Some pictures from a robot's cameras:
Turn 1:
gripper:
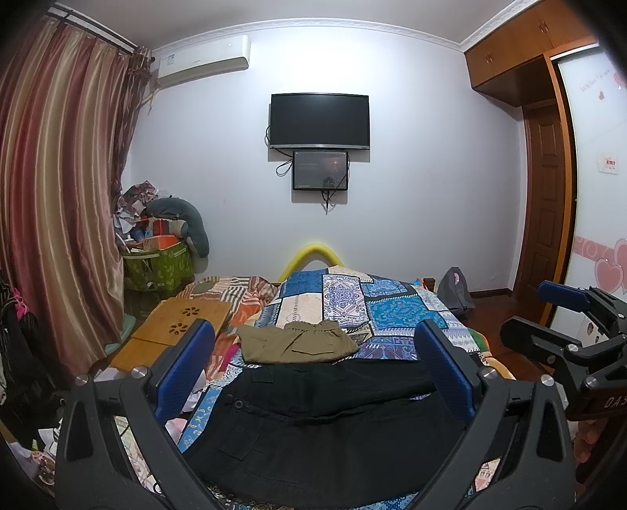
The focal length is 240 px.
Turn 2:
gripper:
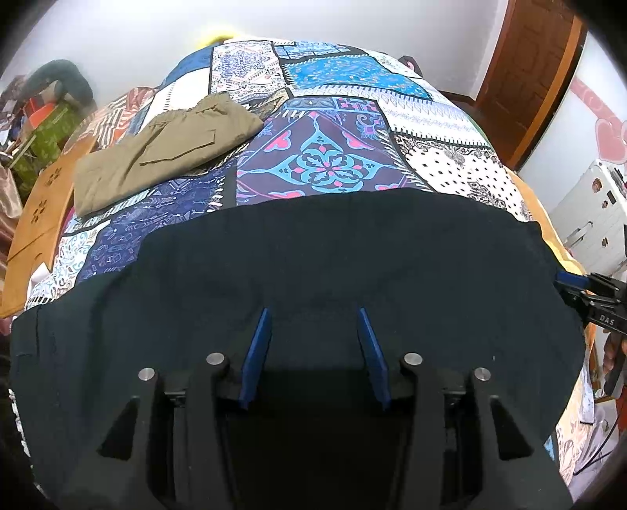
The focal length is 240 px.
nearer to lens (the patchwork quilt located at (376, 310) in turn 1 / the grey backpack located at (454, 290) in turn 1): The patchwork quilt
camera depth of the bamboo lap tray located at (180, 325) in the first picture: 0.80 metres
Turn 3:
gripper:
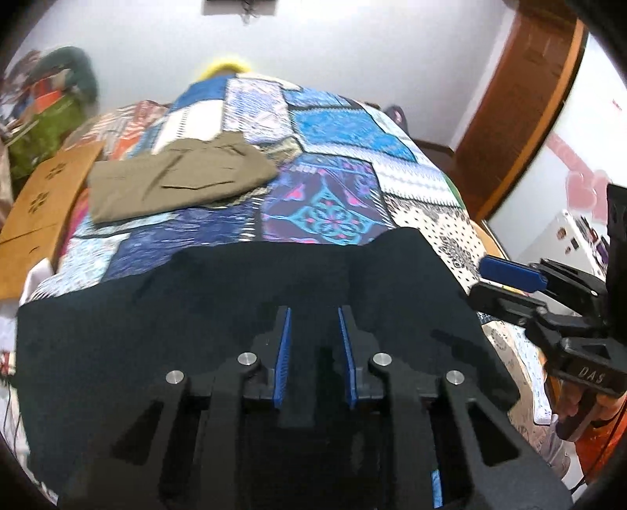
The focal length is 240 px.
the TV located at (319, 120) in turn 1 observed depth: 1.57 metres
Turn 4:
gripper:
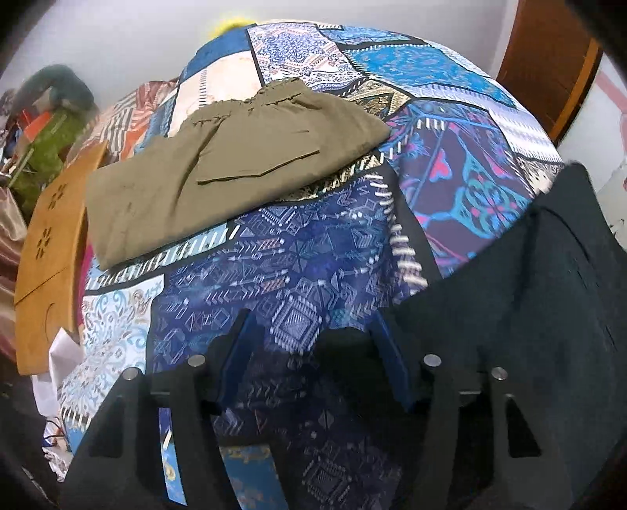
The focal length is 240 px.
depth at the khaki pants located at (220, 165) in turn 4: 0.20 metres
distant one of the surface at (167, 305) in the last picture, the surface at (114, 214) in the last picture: The surface at (114, 214) in the last picture
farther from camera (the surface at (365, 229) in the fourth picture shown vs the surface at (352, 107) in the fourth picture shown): The surface at (352, 107) in the fourth picture shown
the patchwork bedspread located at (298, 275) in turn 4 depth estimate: 0.17 metres
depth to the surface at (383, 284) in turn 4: 0.14 metres
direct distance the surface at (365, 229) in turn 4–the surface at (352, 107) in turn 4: 0.14 metres
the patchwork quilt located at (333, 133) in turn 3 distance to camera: 0.47 metres
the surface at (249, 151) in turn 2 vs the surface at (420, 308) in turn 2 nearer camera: The surface at (420, 308) in turn 2
